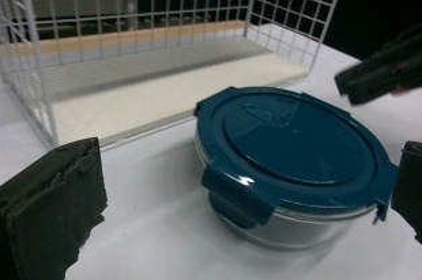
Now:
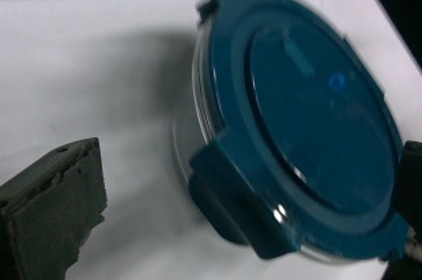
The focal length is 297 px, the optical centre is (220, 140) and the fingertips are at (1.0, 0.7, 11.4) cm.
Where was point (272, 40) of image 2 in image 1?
[240, 110]
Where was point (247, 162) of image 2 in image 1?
[231, 168]
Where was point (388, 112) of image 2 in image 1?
[357, 122]
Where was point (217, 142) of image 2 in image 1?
[209, 164]
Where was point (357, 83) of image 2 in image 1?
[316, 113]
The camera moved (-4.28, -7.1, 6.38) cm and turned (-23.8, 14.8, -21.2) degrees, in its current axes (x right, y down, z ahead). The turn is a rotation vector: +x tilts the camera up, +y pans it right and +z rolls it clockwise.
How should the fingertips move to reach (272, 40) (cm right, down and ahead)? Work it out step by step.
In image 1: (240, 110)
Lens distortion: small
Without the rotation = (240, 110) rotated by (23.8, -14.8, 21.2) degrees = (197, -31)
Shift in x = 197 - 272 = -75 px
Pixels from centre = 197 - 220 = -23 px
Depth = (focal length × move right - pixels from centre × move ahead) / shift = (297 × (-4.28) - (-23) × 6.38) / (-75) = (-1271.16 - (-146.74)) / (-75) = -1124.42 / (-75) = 15.0 cm
Right of the camera = (x - centre x) × depth / focal length = (272 - 220) × 15.0 / 297 = 2.6 cm
Down from the camera = (y - centre y) × depth / focal length = (40 - 140) × 15.0 / 297 = -5.1 cm
From the fingertips = (right, down, depth) - fingertips = (2.6, -5.1, 15.0) - (1.0, 0.7, 11.4) = (1.6, -5.8, 3.6) cm
Between the fingers? no
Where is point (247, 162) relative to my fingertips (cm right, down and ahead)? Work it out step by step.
In image 1: (231, 168)
Lens distortion: small
Without the rotation = (231, 168) rotated by (23.8, -14.8, 21.2) degrees = (165, 30)
Shift in y = 30 - 162 = -132 px
Pixels from centre = 30 - 140 = -110 px
Depth = (focal length × move down - pixels from centre × move ahead) / shift = (297 × (-7.1) - (-110) × 6.38) / (-132) = (-2108.7 - (-701.8)) / (-132) = -1406.9 / (-132) = 10.7 cm
Right of the camera = (x - centre x) × depth / focal length = (247 - 220) × 10.7 / 297 = 1.0 cm
Down from the camera = (y - centre y) × depth / focal length = (162 - 140) × 10.7 / 297 = 0.8 cm
From the fingertips = (right, down, depth) - fingertips = (1.0, 0.8, 10.7) - (1.0, 0.7, 11.4) = (0.0, 0.1, -0.7) cm
Between the fingers? yes
